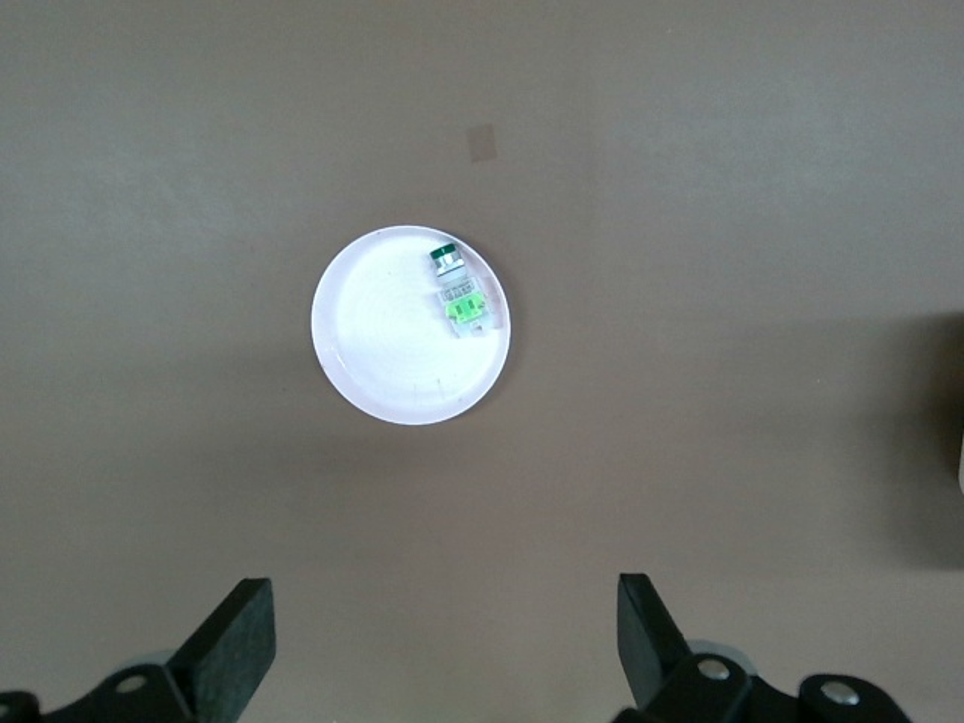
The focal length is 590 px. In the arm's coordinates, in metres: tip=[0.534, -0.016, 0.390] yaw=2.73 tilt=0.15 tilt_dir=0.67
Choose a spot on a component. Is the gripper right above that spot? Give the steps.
Component: at (460, 294)
Going straight down, the gripper lands at: (504, 344)
Error right in the picture ≈ -0.039 m
Error up in the picture ≈ 0.046 m
Picture right, in the arm's axes = (cos(yaw), sin(yaw)) = (cos(2.73), sin(2.73)) = (-0.916, 0.400)
Picture up, in the arm's axes = (-sin(yaw), cos(yaw)) = (-0.400, -0.916)
Move = error right · picture right + error up · picture up = -0.039 · (-0.916, 0.400) + 0.046 · (-0.400, -0.916) = (0.017, -0.058) m
Target = tip + move = (0.534, -0.016) + (0.017, -0.058) = (0.551, -0.074) m
Distance to move = √(0.017² + (-0.058)²) = 0.060 m
Lined up (within 0.02 m)? 0.060 ≥ 0.02, so no
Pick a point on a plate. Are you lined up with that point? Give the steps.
Plate: at (378, 339)
Going straight down, the gripper lands at: (504, 344)
Error right in the picture ≈ -0.120 m
Error up in the picture ≈ 0.003 m
Picture right, in the arm's axes = (cos(yaw), sin(yaw)) = (cos(2.73), sin(2.73)) = (-0.916, 0.400)
Picture up, in the arm's axes = (-sin(yaw), cos(yaw)) = (-0.400, -0.916)
Move = error right · picture right + error up · picture up = -0.120 · (-0.916, 0.400) + 0.003 · (-0.400, -0.916) = (0.109, -0.051) m
Target = tip + move = (0.534, -0.016) + (0.109, -0.051) = (0.643, -0.067) m
Distance to move = √(0.109² + (-0.051)²) = 0.120 m
Lined up (within 0.02 m)? 0.120 ≥ 0.02, so no
